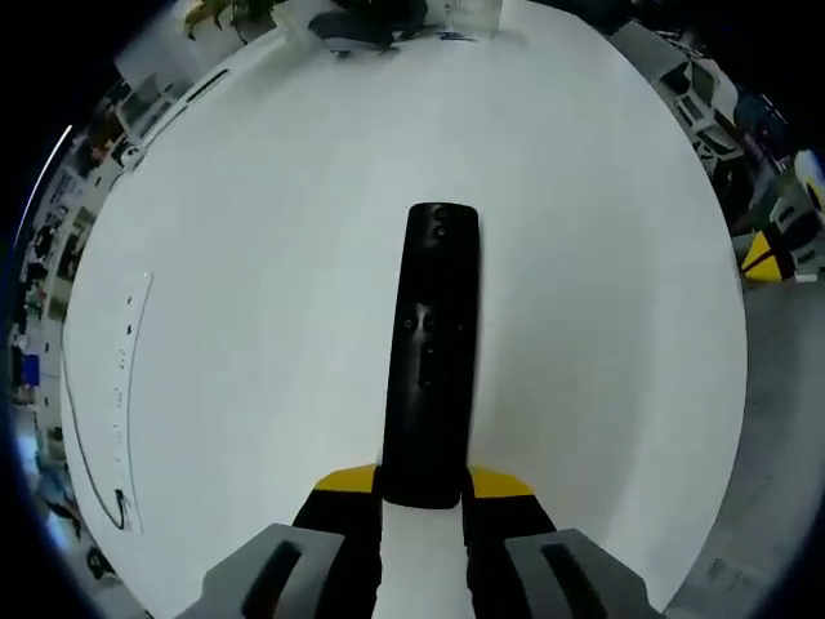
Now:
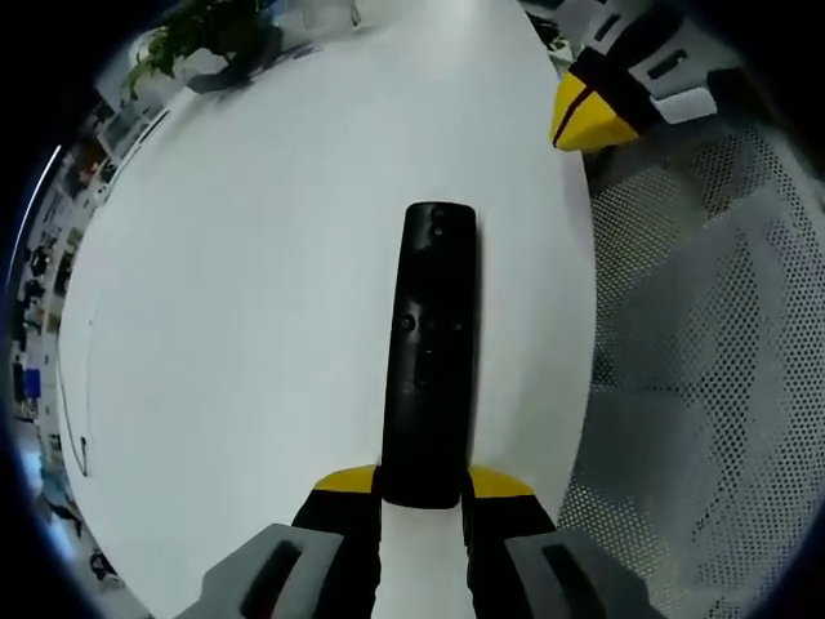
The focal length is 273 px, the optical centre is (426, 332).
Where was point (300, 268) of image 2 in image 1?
[653, 330]
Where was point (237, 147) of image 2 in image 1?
[476, 129]
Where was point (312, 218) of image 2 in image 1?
[647, 280]
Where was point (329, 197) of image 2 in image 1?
[651, 262]
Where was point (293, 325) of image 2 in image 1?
[655, 382]
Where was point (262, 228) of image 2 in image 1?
[605, 273]
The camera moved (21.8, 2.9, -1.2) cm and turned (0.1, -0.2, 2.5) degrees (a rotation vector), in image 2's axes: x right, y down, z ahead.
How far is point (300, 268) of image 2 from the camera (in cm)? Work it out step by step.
In image 1: (653, 330)
Lens distortion: too large to triangulate
Depth ≈ 14.1 cm
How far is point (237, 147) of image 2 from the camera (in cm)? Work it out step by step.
In image 1: (476, 129)
Lens distortion: too large to triangulate
Depth ≈ 17.2 cm
